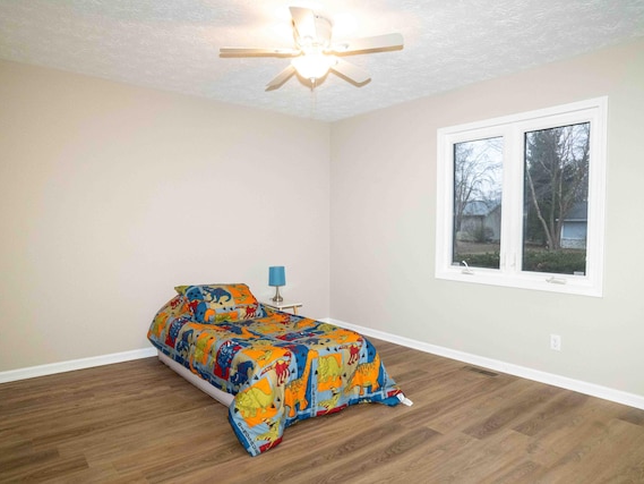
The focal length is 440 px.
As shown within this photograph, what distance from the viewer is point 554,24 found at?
2.97 meters

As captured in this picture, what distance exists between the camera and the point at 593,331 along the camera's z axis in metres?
3.52

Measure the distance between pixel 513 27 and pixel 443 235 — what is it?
211cm

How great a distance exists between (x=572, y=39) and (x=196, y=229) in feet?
12.3

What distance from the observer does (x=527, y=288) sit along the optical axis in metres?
3.90

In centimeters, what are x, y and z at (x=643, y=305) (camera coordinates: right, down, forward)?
(235, 46, 325)

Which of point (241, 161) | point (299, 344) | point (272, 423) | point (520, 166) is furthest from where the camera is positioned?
point (241, 161)

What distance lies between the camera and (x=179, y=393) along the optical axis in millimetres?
3506

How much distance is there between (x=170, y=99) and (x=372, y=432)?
3.65 meters

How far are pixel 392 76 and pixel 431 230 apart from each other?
1.61m

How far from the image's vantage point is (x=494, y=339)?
13.7ft

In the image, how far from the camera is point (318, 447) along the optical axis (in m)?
2.71

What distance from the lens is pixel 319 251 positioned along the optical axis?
582cm

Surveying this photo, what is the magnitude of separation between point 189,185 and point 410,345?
294 centimetres

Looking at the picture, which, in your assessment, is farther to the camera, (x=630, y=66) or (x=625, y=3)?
(x=630, y=66)

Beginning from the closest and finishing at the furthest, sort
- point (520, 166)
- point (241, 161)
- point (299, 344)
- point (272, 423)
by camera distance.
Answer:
1. point (272, 423)
2. point (299, 344)
3. point (520, 166)
4. point (241, 161)

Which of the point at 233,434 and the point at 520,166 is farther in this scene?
the point at 520,166

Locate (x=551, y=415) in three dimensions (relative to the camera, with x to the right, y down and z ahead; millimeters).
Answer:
(1635, 1233, 3159)

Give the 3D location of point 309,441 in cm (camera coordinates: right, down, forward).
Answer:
(-8, 125, 277)

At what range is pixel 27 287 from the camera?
3798 millimetres

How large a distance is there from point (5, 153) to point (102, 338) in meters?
1.82

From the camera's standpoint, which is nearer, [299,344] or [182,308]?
[299,344]

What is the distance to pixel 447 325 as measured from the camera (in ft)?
14.9
